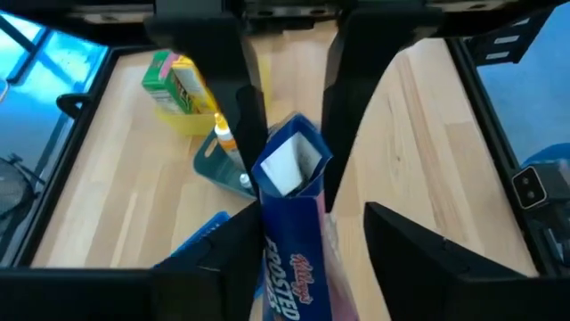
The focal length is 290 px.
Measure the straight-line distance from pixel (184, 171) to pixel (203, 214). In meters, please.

0.093 meters

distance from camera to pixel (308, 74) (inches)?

21.7 inches

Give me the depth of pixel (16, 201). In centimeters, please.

146.2 centimeters

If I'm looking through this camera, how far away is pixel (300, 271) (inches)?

3.6 inches

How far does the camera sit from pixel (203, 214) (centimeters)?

44.6 centimeters

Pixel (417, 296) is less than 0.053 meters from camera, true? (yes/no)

no

